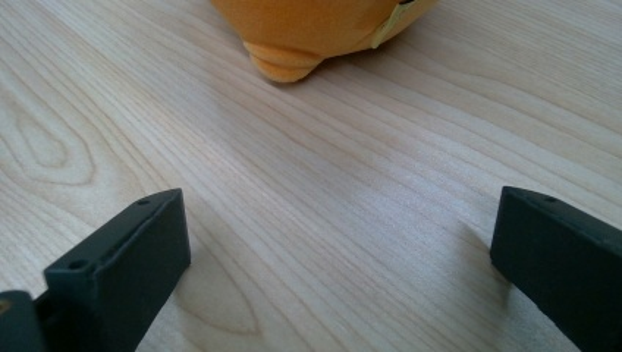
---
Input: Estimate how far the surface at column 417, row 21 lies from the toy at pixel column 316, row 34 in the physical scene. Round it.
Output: Roughly 7 cm.
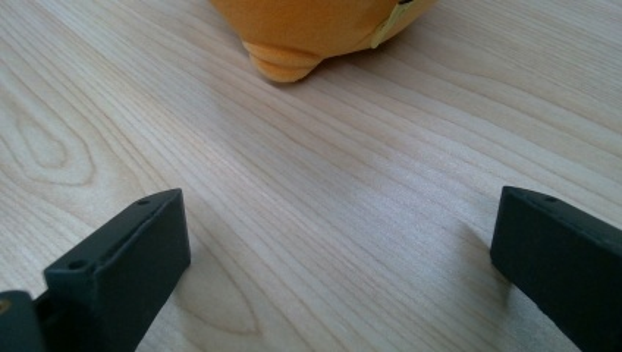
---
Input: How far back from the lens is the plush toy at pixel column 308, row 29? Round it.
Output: Roughly 10 cm.
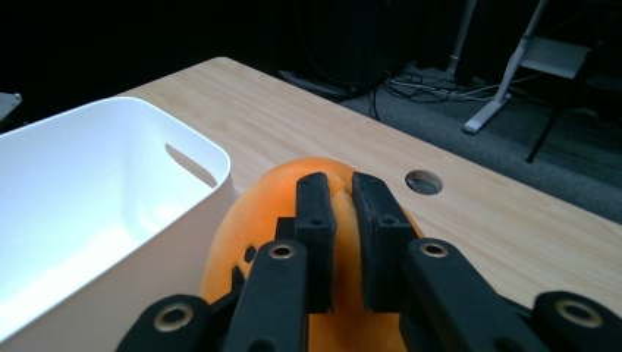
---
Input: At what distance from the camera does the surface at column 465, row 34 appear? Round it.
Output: Roughly 184 cm.
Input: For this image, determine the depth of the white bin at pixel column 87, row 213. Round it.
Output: Roughly 33 cm.
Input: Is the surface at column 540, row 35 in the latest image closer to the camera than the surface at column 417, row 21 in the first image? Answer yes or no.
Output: No.
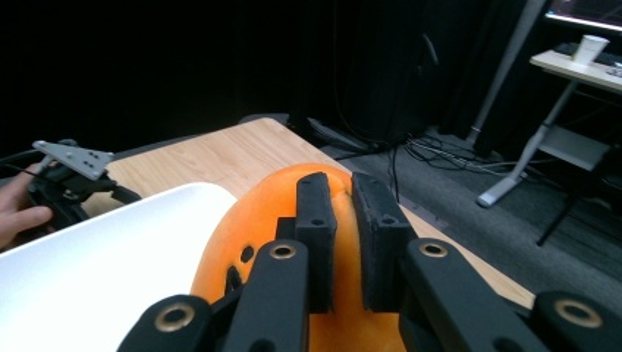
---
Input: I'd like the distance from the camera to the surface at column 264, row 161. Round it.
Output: Roughly 65 cm.
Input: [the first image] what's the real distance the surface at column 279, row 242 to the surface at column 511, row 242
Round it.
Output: Roughly 6 cm.
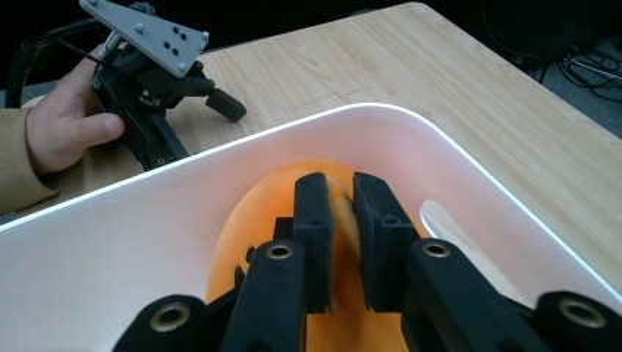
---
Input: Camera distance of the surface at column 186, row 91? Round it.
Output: Roughly 31 cm.
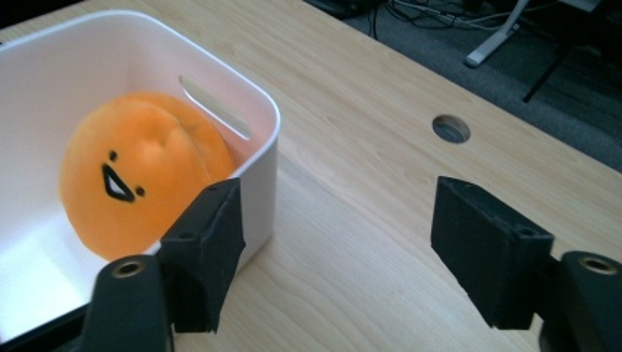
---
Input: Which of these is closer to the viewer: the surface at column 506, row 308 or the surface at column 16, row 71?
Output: The surface at column 506, row 308.
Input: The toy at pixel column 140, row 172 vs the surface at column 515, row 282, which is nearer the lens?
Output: The surface at column 515, row 282.
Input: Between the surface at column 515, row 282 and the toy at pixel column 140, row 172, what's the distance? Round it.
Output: Roughly 19 cm.
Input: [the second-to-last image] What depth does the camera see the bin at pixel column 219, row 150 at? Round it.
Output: Roughly 14 cm.
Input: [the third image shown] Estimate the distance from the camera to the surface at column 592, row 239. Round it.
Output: Roughly 37 cm.
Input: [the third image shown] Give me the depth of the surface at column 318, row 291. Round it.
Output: Roughly 8 cm.
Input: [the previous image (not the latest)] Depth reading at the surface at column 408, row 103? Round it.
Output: Roughly 38 cm.
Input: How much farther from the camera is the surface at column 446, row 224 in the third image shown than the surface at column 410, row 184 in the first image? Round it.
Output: 27 cm.
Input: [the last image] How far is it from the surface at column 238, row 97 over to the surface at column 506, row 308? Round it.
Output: Roughly 19 cm.
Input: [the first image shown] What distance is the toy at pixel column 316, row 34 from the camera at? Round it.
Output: Roughly 10 cm.
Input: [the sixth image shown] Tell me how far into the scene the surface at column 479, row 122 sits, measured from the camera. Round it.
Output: Roughly 42 cm.
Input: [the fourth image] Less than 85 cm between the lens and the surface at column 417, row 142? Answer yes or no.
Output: No.
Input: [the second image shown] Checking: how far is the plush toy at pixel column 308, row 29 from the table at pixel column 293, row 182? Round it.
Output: Roughly 5 cm.
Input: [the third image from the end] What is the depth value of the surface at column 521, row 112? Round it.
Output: Roughly 184 cm.
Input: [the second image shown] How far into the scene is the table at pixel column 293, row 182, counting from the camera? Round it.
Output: Roughly 11 cm.
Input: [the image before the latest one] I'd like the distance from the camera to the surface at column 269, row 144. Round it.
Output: Roughly 15 cm.
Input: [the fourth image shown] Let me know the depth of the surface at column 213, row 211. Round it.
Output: Roughly 37 cm.
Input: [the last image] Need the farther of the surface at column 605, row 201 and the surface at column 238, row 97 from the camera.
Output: The surface at column 605, row 201.
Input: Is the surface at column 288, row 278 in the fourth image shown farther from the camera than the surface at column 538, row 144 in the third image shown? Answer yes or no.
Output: No.
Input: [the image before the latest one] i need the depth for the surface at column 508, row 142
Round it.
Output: Roughly 35 cm.
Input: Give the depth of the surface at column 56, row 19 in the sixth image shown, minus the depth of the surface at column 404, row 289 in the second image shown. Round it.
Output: 36 cm.
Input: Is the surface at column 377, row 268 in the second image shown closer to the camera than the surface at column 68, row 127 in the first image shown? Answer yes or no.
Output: Yes.
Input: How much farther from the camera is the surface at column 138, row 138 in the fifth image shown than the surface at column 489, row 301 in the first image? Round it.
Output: 17 cm.
